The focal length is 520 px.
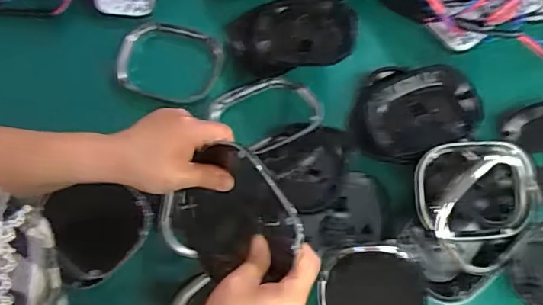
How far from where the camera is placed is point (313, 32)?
747 mm

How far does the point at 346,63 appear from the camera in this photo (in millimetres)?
745

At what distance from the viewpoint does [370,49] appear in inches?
29.56

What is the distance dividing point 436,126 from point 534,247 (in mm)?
199

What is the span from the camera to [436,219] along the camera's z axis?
64.8 centimetres

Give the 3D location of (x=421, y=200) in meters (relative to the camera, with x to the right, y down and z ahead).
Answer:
(0.189, 0.060, 0.655)

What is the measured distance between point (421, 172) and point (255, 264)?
29.8 cm

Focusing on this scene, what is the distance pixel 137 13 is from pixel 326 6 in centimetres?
28.9

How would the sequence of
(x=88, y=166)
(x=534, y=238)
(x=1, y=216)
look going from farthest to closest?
(x=534, y=238) > (x=88, y=166) > (x=1, y=216)

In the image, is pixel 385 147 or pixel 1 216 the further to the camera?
pixel 385 147

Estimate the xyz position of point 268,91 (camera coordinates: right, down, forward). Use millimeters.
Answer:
(-4, -88, 751)

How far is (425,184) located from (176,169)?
1.094 feet

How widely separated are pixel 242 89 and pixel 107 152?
317 mm

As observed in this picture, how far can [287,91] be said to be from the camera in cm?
74.7

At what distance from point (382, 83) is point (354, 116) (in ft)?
0.200

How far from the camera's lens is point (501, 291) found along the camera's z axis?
629 mm

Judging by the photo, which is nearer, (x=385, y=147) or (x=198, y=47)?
(x=385, y=147)

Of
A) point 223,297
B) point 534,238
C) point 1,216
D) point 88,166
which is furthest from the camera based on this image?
point 534,238

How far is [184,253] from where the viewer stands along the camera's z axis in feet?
2.084

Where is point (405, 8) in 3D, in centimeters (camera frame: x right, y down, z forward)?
(20.2, -21.8, 78.5)

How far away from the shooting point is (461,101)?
0.689m

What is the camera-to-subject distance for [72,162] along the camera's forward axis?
1.515 feet
